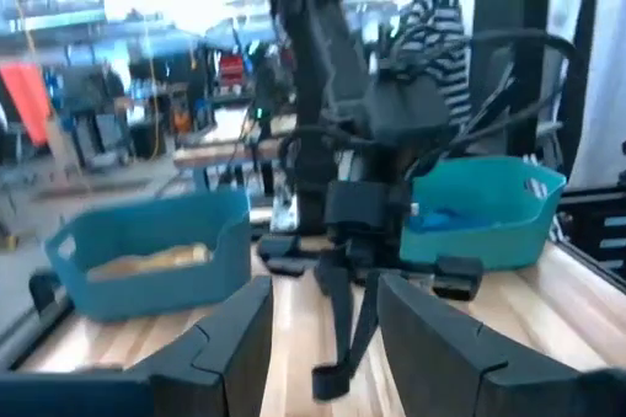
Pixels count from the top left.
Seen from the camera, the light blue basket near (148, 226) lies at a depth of 66.4 cm.
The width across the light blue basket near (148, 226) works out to 24.7 cm.
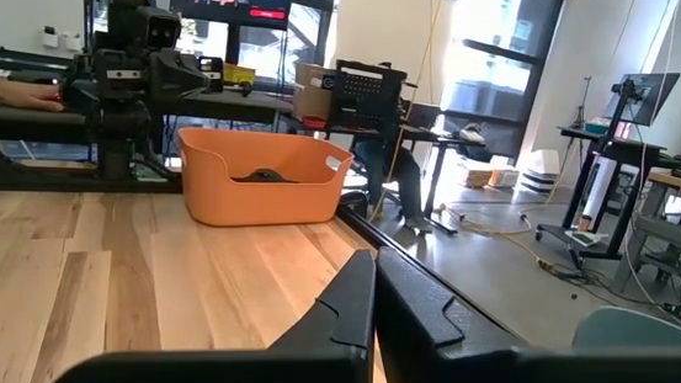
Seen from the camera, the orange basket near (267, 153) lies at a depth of 76.7 cm.
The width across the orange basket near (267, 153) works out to 24.6 cm.
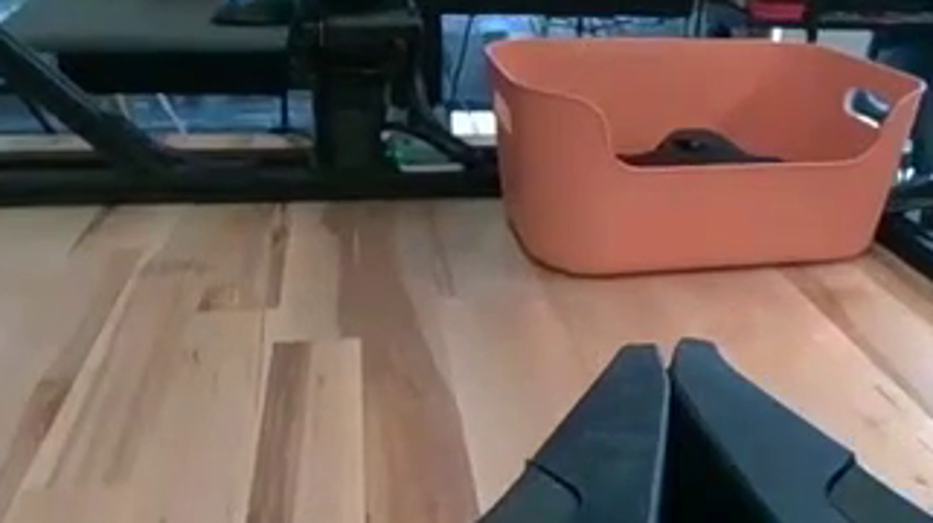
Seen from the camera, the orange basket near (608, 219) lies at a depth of 56.5 cm.
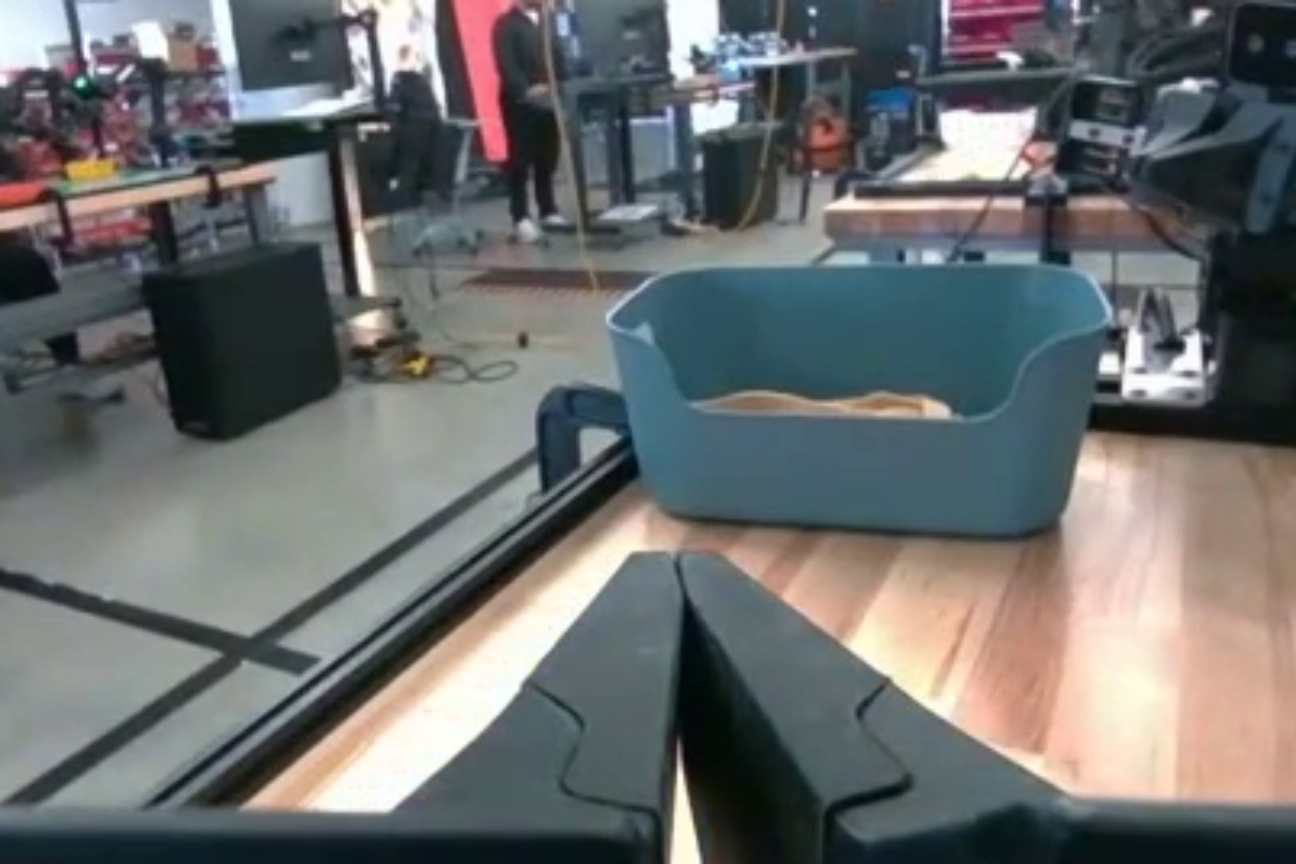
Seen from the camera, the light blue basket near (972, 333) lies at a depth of 68.0 cm.
